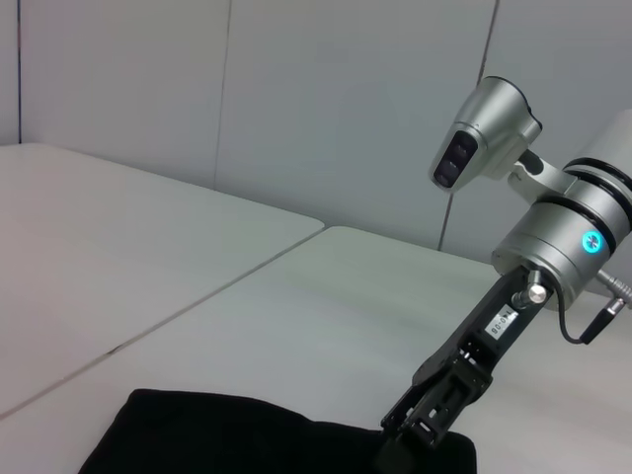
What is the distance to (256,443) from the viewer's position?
1.294 feet

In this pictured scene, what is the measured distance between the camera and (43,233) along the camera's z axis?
69.2 cm

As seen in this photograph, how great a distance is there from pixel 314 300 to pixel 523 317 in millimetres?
277

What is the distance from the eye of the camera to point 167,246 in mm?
713

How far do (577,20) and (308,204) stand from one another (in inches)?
17.13

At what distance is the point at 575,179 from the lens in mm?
433

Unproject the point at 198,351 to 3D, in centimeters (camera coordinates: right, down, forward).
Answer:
(-9.2, 9.3, 50.5)

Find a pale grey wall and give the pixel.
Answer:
(327,98)

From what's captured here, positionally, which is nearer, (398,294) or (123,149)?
(398,294)

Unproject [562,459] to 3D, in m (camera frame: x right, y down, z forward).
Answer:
(0.184, 0.160, 0.443)

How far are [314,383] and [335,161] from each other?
1.562 ft

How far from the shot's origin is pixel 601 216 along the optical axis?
1.350 feet

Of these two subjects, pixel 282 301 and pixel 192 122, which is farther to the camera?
pixel 192 122

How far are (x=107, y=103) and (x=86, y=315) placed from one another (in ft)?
1.891

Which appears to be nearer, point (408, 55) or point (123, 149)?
point (408, 55)

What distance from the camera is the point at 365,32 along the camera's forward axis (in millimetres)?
832

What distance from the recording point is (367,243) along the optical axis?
84.1cm

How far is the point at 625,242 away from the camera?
0.791 m
